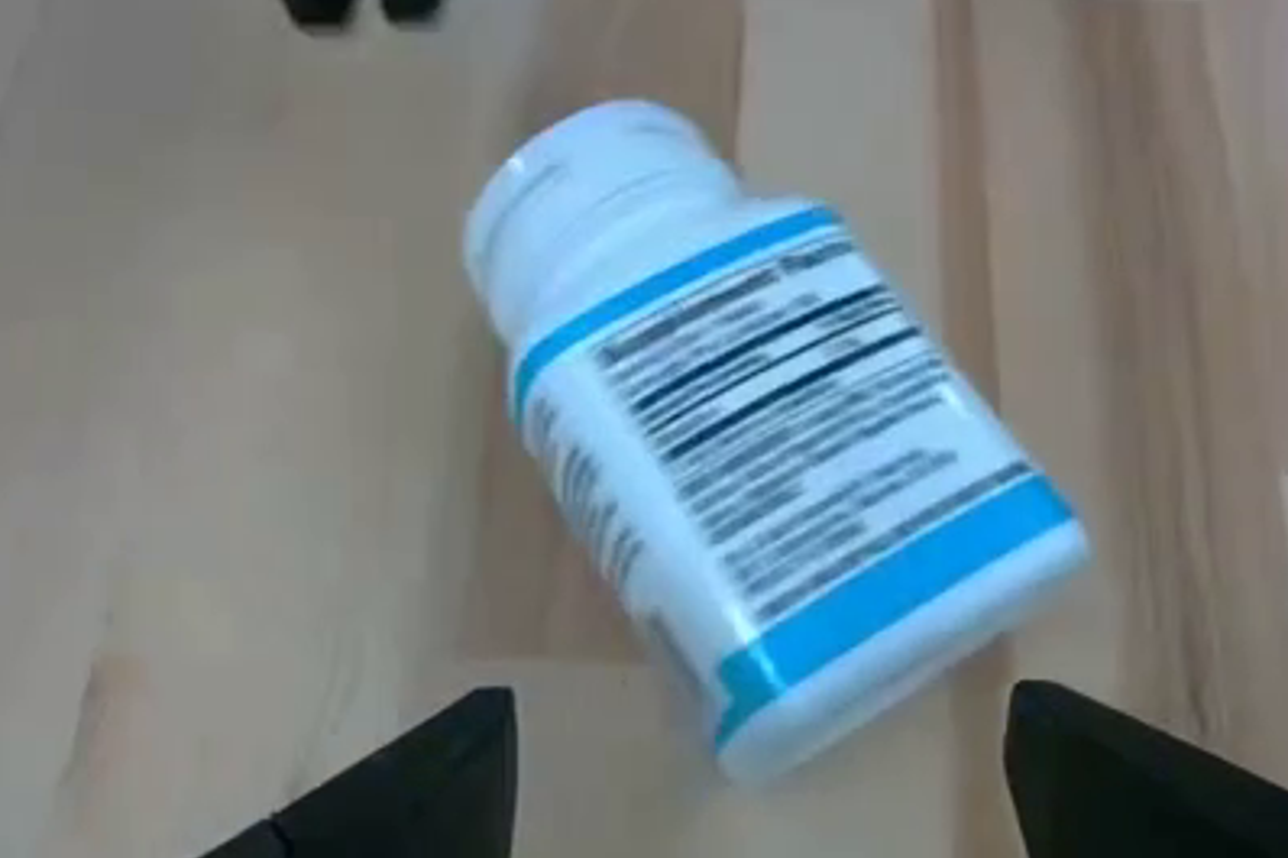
The breadth of the smooth white plastic bottle is about 4.7 centimeters.
The length of the smooth white plastic bottle is about 8.4 centimeters.
The image puts the smooth white plastic bottle at a depth of 11.7 centimeters.
